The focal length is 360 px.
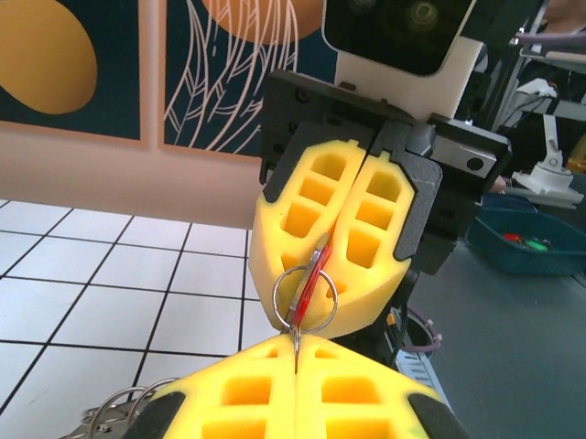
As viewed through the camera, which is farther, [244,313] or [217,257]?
[217,257]

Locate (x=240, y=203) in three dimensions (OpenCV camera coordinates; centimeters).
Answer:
(-10.1, -3.6, 71.7)

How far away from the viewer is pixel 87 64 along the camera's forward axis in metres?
0.592

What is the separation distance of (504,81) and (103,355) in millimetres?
748

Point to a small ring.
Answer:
(274, 294)

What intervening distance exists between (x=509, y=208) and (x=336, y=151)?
0.805 meters

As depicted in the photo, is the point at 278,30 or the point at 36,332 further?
the point at 278,30

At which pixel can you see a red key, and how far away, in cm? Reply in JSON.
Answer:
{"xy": [314, 274], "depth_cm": 10.0}

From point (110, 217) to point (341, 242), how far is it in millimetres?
597

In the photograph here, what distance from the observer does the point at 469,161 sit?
14.3 centimetres

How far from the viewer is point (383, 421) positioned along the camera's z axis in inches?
2.31

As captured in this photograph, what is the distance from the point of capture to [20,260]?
1.567ft

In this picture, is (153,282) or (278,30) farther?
(278,30)

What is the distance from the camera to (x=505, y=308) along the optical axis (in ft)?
1.897

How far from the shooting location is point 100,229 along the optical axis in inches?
22.57

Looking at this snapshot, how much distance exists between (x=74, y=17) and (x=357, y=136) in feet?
2.071

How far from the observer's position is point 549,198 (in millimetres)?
1131

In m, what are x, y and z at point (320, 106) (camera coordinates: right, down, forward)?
(0.011, -0.045, 0.143)

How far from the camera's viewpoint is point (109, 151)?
656 millimetres
